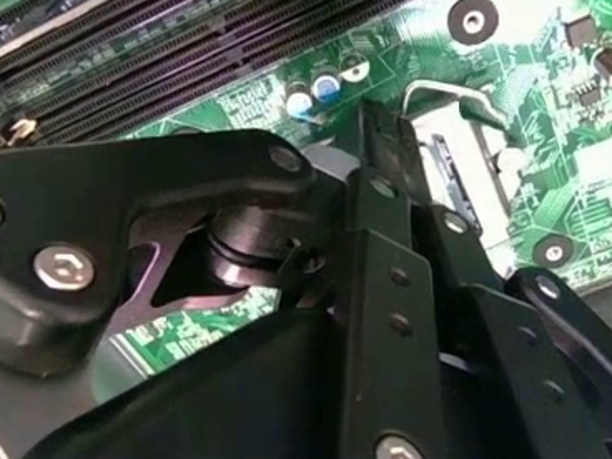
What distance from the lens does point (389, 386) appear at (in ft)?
0.242

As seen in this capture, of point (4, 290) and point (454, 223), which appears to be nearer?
point (4, 290)

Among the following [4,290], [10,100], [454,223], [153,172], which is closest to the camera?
[4,290]

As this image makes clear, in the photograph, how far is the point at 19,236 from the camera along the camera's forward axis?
0.074m

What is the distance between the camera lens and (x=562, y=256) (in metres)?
0.190

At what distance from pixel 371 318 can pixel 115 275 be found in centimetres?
3.1

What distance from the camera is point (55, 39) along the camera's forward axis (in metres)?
0.142

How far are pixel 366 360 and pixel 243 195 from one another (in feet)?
0.128

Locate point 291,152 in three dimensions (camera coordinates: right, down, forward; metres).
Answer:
(-0.002, -0.014, 0.117)

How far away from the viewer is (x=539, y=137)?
0.549 ft

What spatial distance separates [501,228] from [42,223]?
0.132 m

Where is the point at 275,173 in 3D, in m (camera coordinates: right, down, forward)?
(-0.005, -0.009, 0.110)

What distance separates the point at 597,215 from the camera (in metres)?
0.182

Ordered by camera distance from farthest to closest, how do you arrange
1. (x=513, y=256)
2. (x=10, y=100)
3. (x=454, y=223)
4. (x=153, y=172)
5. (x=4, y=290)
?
(x=513, y=256), (x=10, y=100), (x=454, y=223), (x=153, y=172), (x=4, y=290)

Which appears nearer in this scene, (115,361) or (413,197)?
(413,197)

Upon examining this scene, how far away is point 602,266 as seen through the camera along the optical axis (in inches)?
7.61

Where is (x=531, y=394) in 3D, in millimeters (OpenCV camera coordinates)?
(28, 21, 83)

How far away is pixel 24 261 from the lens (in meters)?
0.072

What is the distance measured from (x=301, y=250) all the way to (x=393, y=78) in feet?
0.204

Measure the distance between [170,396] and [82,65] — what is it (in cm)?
10.5

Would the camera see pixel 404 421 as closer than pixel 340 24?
Yes

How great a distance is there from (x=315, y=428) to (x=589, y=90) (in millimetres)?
124

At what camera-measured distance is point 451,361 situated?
0.095m
